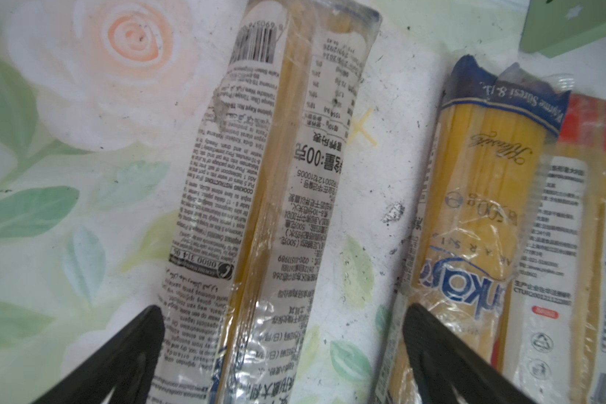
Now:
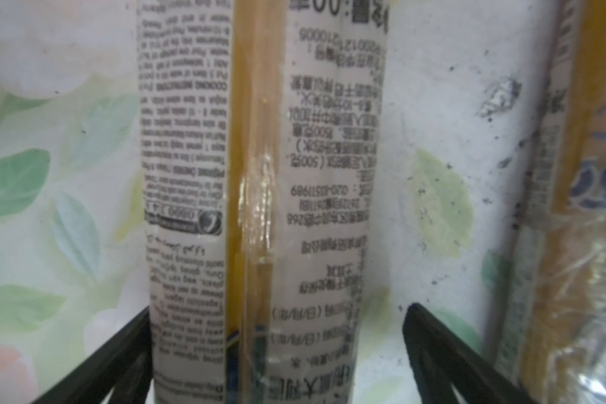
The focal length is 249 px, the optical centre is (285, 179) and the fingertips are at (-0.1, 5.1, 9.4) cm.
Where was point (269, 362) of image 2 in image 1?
[244, 370]
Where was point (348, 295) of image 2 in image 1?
[299, 327]
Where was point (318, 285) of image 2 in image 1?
[283, 319]
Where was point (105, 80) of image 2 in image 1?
[145, 148]
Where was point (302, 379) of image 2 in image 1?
[263, 384]
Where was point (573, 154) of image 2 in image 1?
[422, 255]
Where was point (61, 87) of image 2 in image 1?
[107, 145]
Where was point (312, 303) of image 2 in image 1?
[277, 331]
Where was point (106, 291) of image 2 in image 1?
[99, 314]
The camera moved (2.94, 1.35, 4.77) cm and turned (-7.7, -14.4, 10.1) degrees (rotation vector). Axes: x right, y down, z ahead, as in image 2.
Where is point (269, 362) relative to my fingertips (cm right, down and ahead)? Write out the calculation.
Match in image 1: (244, 370)
Lens distortion: small
Without the rotation = (244, 370) rotated by (7.7, 14.4, -10.1) degrees = (336, 321)
Parallax in x = 336 - 269 = 67 px
Pixels from centre = 336 - 285 = 51 px
Depth = (focal length × move right - pixels from centre × move ahead) / parallax = (249 × 2.94 - 51 × 4.77) / 67 = (732.06 - 243.27) / 67 = 488.79 / 67 = 7.3 cm
Right of the camera ≈ -0.5 cm
Down from the camera ≈ 5.0 cm
Offset = (right, down, depth) - fingertips = (-0.5, 5.0, 7.3) - (-0.1, 5.1, 9.4) = (-0.4, -0.1, -2.1) cm
Is that point where the fingertips would close? yes
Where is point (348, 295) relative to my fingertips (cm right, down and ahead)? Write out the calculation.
Match in image 1: (299, 327)
Lens distortion: small, but non-square pixels can throw off triangulation
Depth by eye ≈ 7.9 cm
Right of the camera ≈ 2.0 cm
Down from the camera ≈ 3.4 cm
Offset = (right, down, depth) - fingertips = (2.0, 3.4, 7.9) - (-0.1, 5.1, 9.4) = (2.1, -1.7, -1.5) cm
Is that point where the fingertips would close? no
